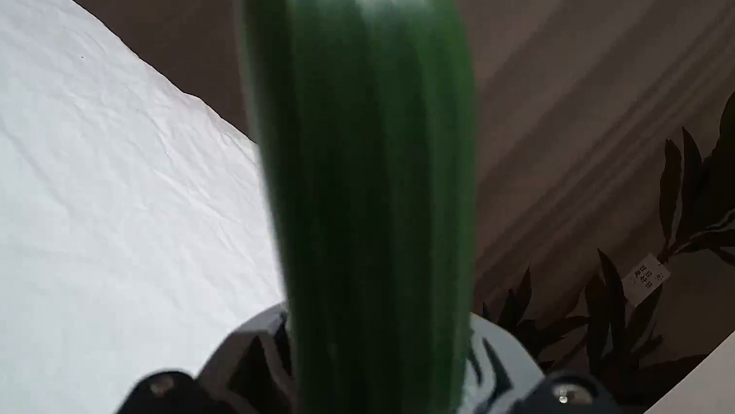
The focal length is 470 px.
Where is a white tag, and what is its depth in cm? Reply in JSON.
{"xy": [646, 276], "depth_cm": 116.8}
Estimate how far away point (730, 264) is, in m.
1.138
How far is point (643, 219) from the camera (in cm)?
147.1
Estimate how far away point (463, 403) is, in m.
0.081
